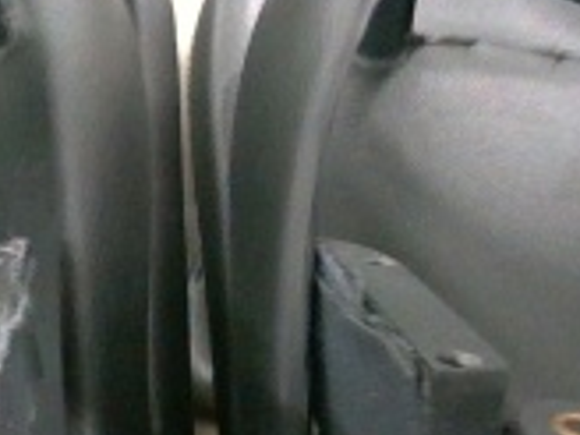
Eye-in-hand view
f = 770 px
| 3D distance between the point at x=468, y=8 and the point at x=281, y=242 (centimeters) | 10.3 |
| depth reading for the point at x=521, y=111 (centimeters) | 18.7 |
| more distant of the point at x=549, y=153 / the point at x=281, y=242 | point at x=549, y=153 |
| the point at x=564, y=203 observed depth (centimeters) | 18.0 |
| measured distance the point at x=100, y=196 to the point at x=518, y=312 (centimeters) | 9.2 |
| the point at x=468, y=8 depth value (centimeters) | 18.6 |
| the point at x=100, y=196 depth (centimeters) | 10.8 |
